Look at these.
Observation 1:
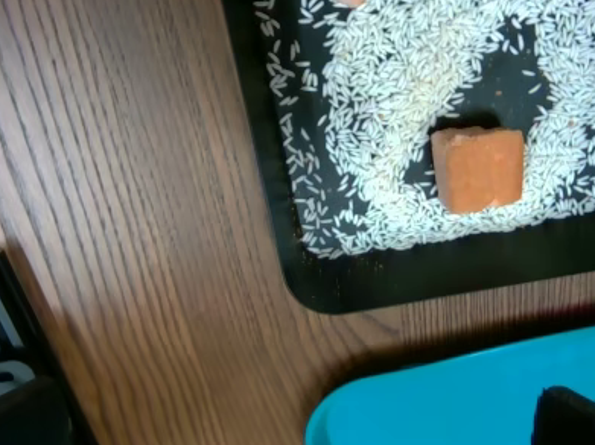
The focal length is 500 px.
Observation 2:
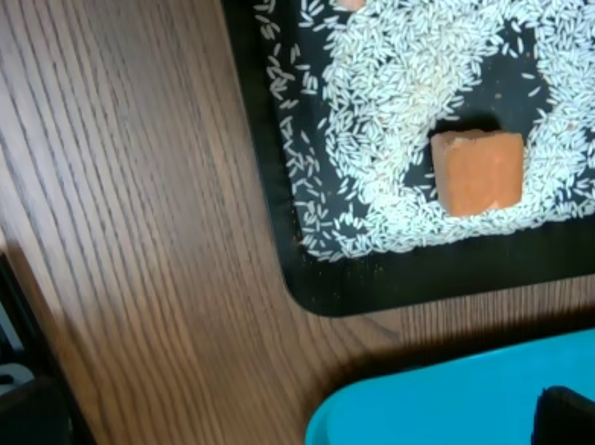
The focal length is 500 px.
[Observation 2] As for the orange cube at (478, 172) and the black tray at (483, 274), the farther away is the black tray.
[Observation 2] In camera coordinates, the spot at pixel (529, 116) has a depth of 9.3 inches.
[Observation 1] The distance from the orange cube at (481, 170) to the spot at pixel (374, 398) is 6.4 inches.
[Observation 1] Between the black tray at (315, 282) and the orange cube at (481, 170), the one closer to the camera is the orange cube.
